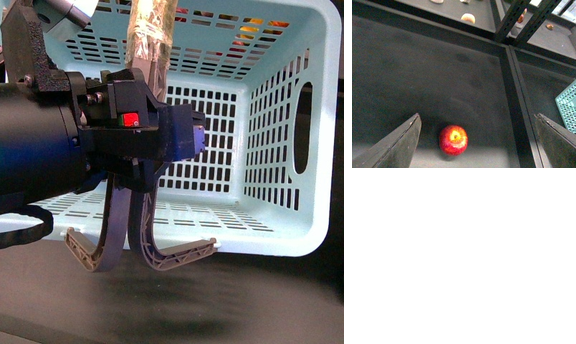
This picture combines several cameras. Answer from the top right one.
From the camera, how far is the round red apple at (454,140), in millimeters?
357
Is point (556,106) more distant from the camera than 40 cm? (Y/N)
Y
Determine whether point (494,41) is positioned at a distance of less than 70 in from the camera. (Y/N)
Y
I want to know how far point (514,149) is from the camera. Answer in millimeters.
479
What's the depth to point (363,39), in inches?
20.4
